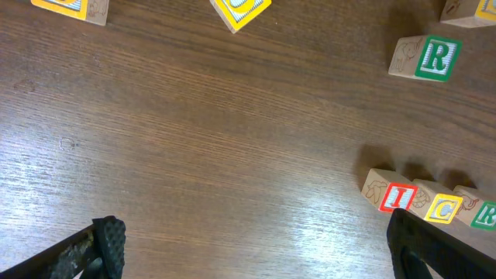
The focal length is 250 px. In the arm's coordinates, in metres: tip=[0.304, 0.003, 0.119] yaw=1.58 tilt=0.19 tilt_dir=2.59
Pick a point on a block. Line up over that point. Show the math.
Block: at (426, 53)
Going straight down, the gripper lands at: (232, 135)
Error right in the picture ~ 0.144 m
Error up in the picture ~ 0.069 m
Picture right, in the arm's axes = (cos(yaw), sin(yaw)) = (cos(1.58), sin(1.58)) = (-0.009, 1.000)
Picture up, in the arm's axes = (-sin(yaw), cos(yaw)) = (-1.000, -0.009)
Move = error right * picture right + error up * picture up = 0.144 * (-0.009, 1.000) + 0.069 * (-1.000, -0.009) = (-0.070, 0.143) m
Goal = tip + move = (0.304, 0.003) + (-0.070, 0.143) = (0.234, 0.146) m
Distance to move = sqrt((-0.070)**2 + 0.143**2) = 0.159 m
Lined up before the move (within 0.02 m)? 0.159 >= 0.02, so no
